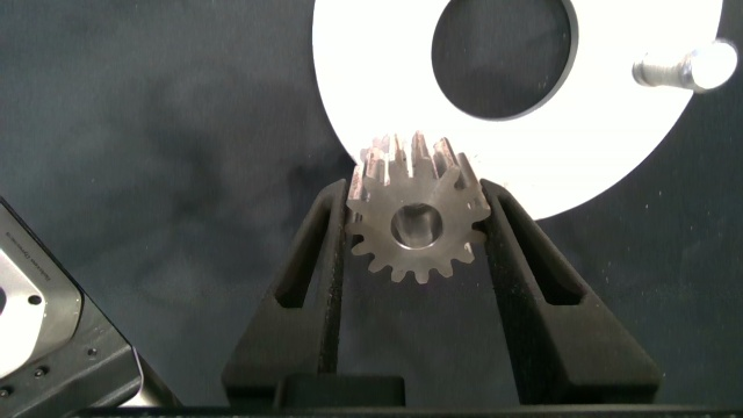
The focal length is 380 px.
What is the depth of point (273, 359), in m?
0.067
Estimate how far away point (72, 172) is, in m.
0.181
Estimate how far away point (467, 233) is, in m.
0.108
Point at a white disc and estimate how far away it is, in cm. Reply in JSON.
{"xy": [555, 152], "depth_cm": 14.6}
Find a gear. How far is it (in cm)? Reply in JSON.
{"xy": [422, 226], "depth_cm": 11.7}
